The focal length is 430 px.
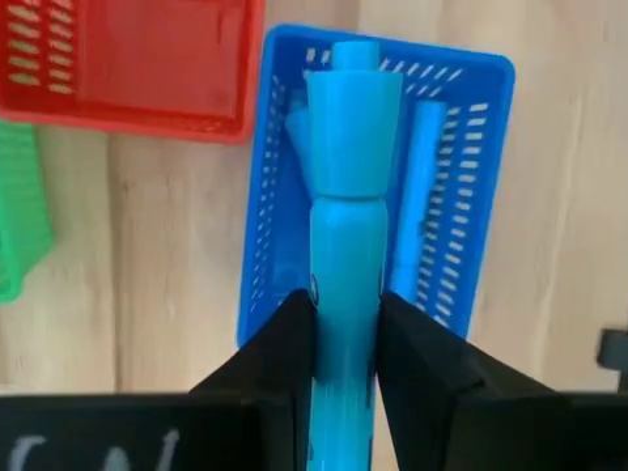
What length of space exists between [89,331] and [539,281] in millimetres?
287

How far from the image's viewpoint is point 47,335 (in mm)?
253

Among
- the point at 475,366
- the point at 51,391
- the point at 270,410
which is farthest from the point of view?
the point at 51,391

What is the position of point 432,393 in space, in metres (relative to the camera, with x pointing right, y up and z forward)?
(0.019, -0.025, 0.066)

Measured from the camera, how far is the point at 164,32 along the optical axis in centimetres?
23.0

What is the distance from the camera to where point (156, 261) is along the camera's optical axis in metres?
0.252

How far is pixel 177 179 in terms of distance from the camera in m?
0.246

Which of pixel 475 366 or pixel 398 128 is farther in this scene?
pixel 398 128

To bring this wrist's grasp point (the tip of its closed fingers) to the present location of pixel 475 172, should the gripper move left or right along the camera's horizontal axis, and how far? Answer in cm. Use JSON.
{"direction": "right", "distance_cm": 7.1}

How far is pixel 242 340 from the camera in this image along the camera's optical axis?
0.203 m

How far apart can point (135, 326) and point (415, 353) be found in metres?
0.227

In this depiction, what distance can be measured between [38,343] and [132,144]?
13.6 centimetres

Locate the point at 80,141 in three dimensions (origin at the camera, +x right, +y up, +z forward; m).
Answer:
(-0.133, 0.053, 0.238)

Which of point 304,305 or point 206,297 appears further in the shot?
point 206,297

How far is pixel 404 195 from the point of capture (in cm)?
24.2

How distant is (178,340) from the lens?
0.858 feet

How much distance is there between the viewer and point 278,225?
249 mm

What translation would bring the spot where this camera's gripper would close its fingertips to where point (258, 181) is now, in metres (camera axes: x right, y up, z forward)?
(-0.034, 0.045, 0.083)

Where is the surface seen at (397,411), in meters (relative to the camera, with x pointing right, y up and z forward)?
(0.016, -0.035, 0.083)

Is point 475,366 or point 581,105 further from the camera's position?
point 581,105

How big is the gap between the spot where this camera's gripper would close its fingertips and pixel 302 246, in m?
0.144

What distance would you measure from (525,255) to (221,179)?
19.7cm

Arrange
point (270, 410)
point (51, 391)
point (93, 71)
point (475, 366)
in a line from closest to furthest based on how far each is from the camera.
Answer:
point (270, 410) < point (475, 366) < point (93, 71) < point (51, 391)

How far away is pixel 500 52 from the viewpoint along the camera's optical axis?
25.1 cm

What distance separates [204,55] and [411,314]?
0.665 ft

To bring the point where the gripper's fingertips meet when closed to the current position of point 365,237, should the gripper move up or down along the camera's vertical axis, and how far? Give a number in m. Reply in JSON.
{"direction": "up", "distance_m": 0.020}

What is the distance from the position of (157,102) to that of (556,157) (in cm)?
24.1
